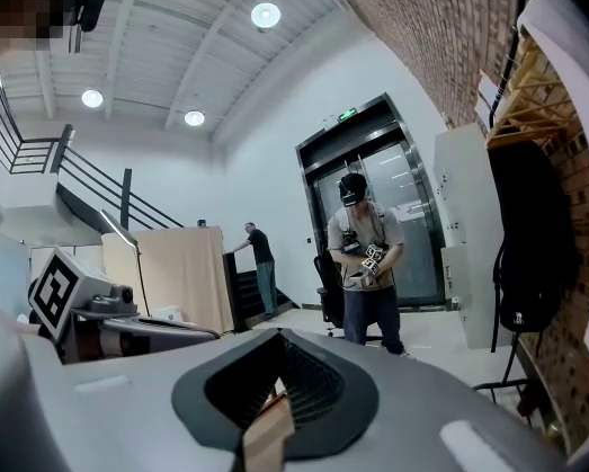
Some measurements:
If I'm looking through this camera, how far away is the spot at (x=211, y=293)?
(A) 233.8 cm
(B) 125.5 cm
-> (A) 233.8 cm
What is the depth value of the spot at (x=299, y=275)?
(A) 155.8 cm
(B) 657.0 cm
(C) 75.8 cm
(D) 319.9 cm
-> (D) 319.9 cm
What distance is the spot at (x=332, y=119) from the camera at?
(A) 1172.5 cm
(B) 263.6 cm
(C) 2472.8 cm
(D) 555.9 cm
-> (B) 263.6 cm
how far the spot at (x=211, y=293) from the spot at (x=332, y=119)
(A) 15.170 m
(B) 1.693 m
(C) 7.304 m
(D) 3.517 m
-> (D) 3.517 m
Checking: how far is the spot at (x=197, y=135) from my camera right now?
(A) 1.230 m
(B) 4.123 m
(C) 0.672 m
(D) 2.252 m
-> (B) 4.123 m
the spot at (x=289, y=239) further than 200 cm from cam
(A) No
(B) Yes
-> (B) Yes
